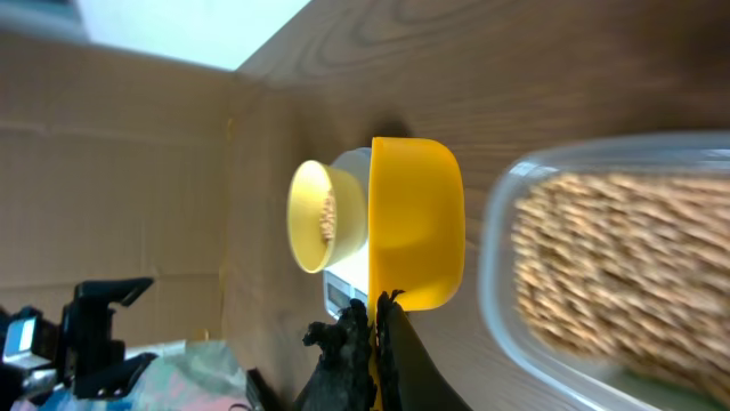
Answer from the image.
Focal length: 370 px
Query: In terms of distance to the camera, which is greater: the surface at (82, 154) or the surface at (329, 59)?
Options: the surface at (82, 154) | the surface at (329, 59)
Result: the surface at (82, 154)
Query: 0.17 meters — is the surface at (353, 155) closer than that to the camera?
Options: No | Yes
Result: No
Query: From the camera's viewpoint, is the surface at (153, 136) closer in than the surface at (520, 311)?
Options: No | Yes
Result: No
